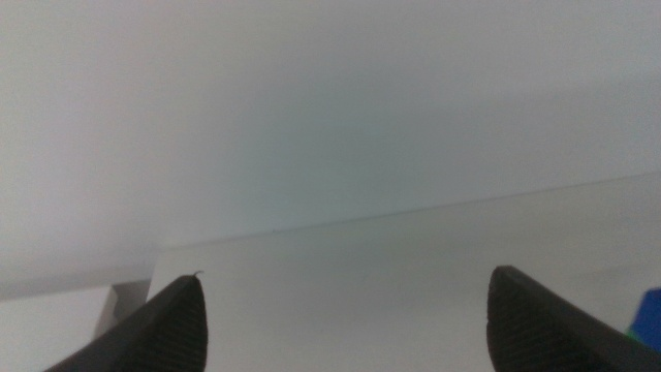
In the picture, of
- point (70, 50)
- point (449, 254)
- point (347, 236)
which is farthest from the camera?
point (347, 236)

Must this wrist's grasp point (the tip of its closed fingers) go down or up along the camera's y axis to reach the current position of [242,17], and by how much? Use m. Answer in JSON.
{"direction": "up", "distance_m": 0.223}

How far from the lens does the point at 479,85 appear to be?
2.006ft

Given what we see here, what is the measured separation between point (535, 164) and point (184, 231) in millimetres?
531

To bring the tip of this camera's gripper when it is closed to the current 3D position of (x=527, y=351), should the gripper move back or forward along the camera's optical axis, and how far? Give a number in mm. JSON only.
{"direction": "back", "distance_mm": 22}

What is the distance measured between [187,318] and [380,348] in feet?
1.511

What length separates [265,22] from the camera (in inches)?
21.19

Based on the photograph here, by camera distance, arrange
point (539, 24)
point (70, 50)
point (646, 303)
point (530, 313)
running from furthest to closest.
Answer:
point (539, 24), point (70, 50), point (646, 303), point (530, 313)

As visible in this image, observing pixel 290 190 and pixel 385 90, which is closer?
pixel 385 90

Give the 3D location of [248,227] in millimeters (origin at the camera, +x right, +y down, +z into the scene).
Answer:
(-132, 60, 706)

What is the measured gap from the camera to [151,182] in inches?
25.15

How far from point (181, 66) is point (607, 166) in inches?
24.79

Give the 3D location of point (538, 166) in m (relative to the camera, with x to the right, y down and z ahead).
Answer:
(0.303, -0.032, 0.702)

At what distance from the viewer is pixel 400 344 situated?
533 mm

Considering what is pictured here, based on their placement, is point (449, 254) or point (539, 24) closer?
point (539, 24)

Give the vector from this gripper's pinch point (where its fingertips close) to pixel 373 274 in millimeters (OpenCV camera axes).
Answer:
(47, 86, 506)

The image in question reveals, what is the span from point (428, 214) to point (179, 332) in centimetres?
63.1

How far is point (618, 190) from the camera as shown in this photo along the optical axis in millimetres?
705

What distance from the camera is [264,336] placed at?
1.847 feet

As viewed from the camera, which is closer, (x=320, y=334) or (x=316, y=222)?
(x=320, y=334)

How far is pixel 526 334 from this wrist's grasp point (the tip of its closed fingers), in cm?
4.2

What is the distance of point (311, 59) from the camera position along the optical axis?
0.569 m

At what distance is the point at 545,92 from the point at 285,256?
1.383 feet

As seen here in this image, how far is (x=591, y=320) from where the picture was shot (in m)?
0.087

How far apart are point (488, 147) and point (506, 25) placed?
0.562ft

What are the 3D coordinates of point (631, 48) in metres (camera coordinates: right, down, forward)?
(0.382, -0.181, 0.605)

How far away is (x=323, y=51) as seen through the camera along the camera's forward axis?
0.565 m
